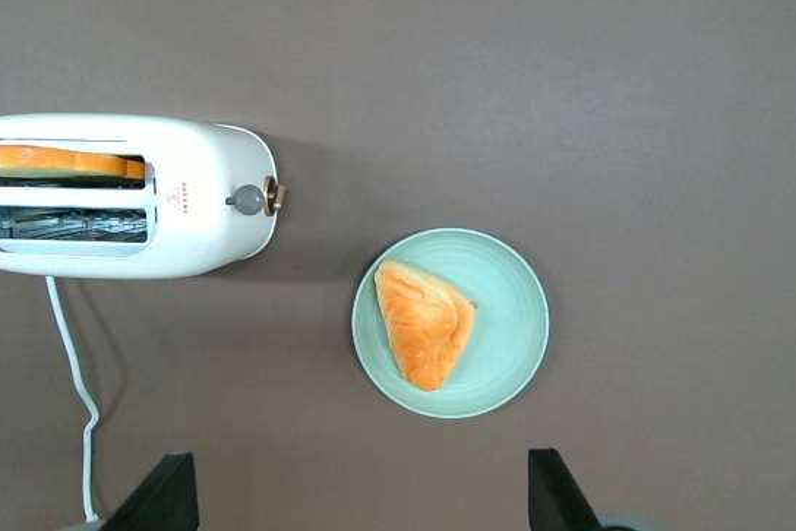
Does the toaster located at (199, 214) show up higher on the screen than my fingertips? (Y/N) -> Y.
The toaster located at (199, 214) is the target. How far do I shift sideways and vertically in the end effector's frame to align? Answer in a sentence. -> The sideways and vertical offset from the gripper's axis to the toaster located at (199, 214) is 14.7 centimetres to the left and 4.7 centimetres up.
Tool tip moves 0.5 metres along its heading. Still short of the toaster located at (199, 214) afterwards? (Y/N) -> N.
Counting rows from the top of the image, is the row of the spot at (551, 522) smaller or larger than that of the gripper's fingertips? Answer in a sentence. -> The row number is larger for the spot at (551, 522).
